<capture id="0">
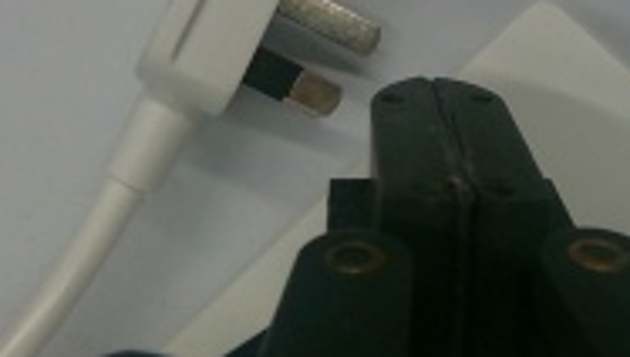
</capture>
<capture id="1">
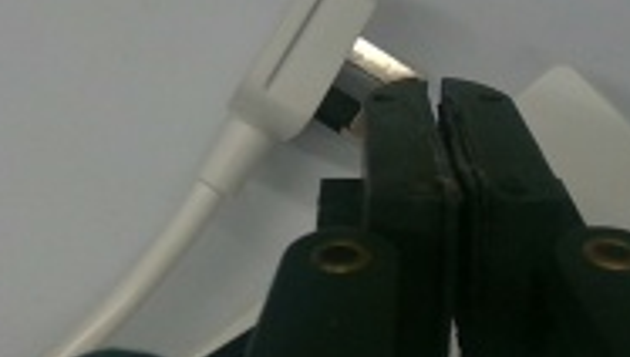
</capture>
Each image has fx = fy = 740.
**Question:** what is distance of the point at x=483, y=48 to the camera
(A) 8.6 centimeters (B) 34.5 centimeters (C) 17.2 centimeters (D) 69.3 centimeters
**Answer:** (C) 17.2 centimeters

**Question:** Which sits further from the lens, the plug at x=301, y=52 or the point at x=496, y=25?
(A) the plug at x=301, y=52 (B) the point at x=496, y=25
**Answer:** (B) the point at x=496, y=25

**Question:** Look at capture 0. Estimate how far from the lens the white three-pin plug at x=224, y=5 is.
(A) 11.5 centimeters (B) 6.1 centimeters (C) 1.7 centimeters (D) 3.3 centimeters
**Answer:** (A) 11.5 centimeters

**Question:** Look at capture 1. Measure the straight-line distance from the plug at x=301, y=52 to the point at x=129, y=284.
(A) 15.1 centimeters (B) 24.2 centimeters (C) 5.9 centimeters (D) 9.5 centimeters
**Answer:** (C) 5.9 centimeters

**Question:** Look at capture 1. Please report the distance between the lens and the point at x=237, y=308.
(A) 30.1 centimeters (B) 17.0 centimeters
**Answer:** (B) 17.0 centimeters

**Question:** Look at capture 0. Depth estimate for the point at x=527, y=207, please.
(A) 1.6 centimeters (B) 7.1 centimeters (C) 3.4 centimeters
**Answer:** (B) 7.1 centimeters

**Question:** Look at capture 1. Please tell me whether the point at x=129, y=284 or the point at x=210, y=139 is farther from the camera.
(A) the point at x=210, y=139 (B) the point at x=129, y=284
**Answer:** (A) the point at x=210, y=139

